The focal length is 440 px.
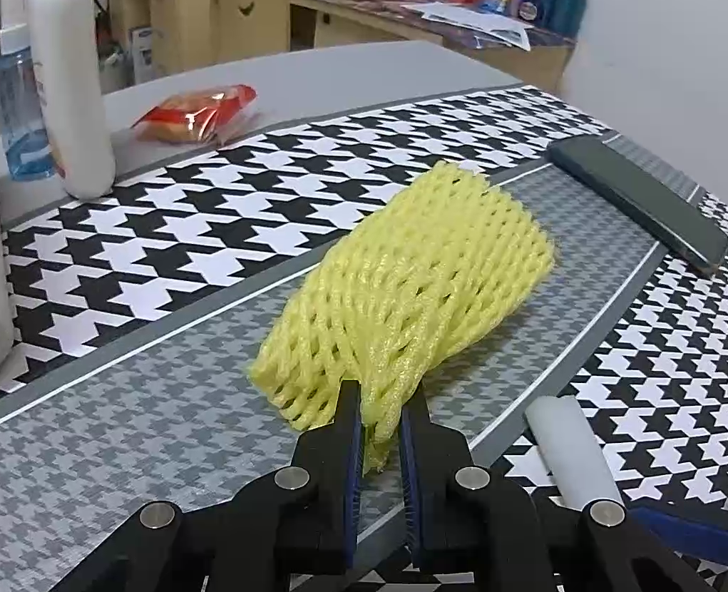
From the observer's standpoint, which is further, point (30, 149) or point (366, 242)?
point (30, 149)

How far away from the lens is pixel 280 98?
32.3 centimetres

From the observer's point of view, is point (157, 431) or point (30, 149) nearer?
point (157, 431)

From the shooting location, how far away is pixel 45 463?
4.50 inches

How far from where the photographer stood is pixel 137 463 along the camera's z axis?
0.404 feet

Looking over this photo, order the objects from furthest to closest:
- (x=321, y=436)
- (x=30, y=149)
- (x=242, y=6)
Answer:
(x=242, y=6) → (x=30, y=149) → (x=321, y=436)

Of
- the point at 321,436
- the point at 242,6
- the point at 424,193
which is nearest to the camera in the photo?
the point at 321,436

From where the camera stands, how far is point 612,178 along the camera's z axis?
10.92 inches

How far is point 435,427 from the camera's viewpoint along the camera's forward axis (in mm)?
96

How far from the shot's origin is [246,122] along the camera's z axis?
284mm

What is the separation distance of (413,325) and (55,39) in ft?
0.67

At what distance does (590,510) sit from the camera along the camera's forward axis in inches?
2.55

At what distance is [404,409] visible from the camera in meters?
0.10

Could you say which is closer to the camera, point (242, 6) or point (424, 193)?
point (424, 193)

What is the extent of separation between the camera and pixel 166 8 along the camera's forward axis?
1.31 metres

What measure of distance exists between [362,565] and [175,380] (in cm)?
9.0

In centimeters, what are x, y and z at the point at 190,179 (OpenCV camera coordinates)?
(-10.0, -6.6, 23.3)

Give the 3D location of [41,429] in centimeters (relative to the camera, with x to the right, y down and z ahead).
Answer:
(-11.7, 4.9, 12.2)

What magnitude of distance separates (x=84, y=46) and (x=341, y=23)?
722 mm

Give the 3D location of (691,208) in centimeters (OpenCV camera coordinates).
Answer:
(26.0, -6.7, 27.3)

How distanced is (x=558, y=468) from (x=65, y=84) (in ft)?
0.89

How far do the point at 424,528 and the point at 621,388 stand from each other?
0.14m

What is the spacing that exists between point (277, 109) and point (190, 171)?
102 millimetres
